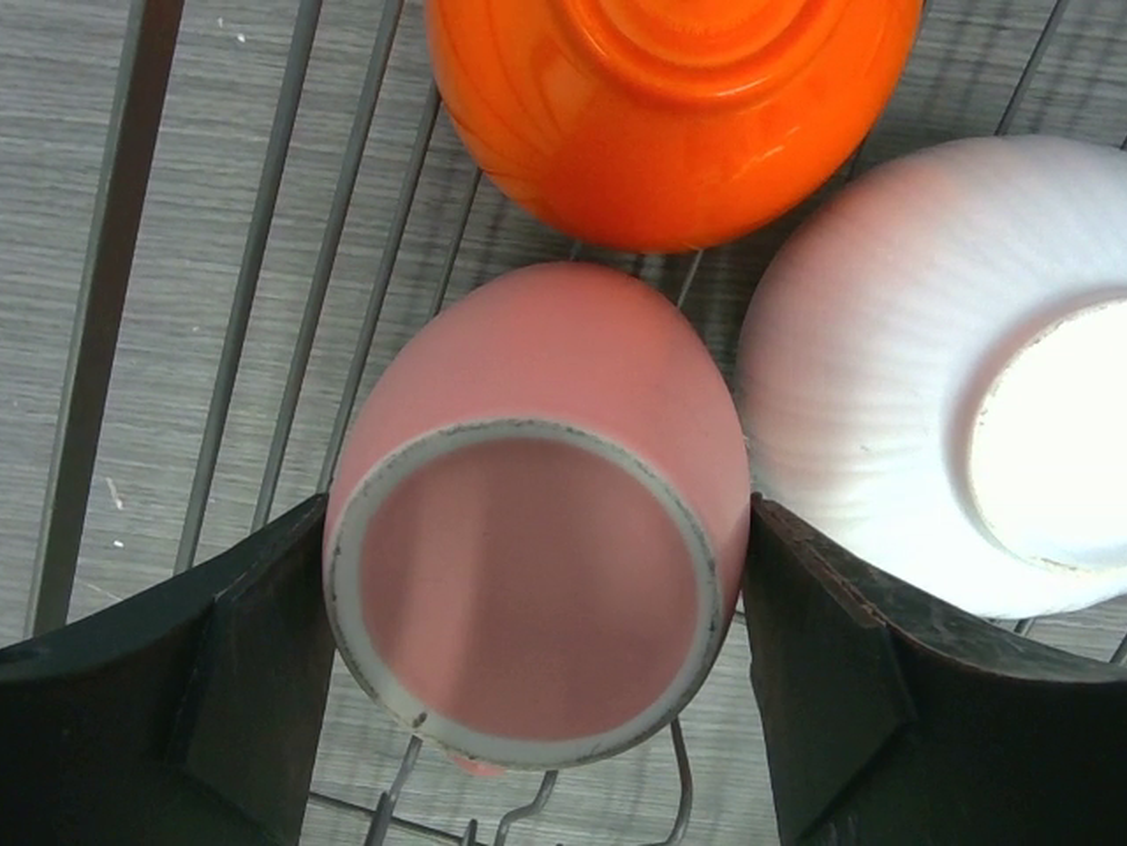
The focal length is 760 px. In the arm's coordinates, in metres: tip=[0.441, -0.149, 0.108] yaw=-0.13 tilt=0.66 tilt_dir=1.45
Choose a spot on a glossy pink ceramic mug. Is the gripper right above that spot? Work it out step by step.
Glossy pink ceramic mug: at (539, 519)
Going straight down, the gripper lands at: (537, 518)
Error right in the image ≈ 0.001 m
Error up in the image ≈ 0.014 m
Image right, in the arm's axes = (cos(yaw), sin(yaw)) = (cos(-0.13), sin(-0.13)) = (0.992, -0.130)
Image up, in the arm's axes = (-sin(yaw), cos(yaw)) = (0.130, 0.992)
Move = error right × image right + error up × image up = 0.001 × (0.992, -0.130) + 0.014 × (0.130, 0.992) = (0.003, 0.014) m
Target = tip + move = (0.441, -0.149) + (0.003, 0.014) = (0.444, -0.135) m
Length of the move = √(0.003² + 0.014²) = 0.014 m
Lined up (within 0.02 m)? 0.014 < 0.02, so yes
